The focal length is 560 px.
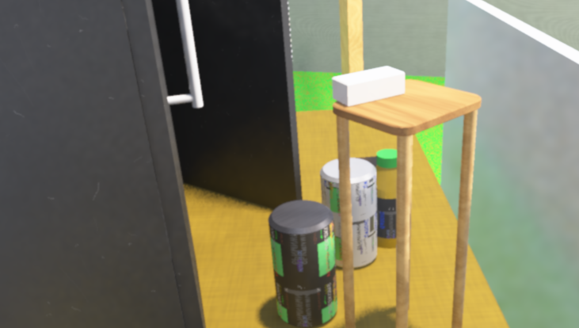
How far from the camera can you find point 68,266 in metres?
0.410

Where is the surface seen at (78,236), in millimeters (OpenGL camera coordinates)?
(-150, -51, -403)

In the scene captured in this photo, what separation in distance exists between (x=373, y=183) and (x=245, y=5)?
0.280 meters

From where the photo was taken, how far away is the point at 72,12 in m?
0.346

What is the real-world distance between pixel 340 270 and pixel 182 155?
357mm

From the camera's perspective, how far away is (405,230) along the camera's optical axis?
444mm

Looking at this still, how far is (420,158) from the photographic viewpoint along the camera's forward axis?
0.962m

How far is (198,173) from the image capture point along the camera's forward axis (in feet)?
2.966

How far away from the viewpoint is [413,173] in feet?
2.981

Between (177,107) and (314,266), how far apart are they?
41.6cm

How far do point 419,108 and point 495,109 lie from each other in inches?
19.35

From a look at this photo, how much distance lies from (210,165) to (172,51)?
18.1cm

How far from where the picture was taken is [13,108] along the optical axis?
1.182 feet

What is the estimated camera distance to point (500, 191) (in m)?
0.868

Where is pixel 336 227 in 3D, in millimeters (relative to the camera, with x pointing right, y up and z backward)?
(55, -75, -661)

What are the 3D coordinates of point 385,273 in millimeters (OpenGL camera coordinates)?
(115, -131, -669)

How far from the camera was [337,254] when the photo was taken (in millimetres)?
677
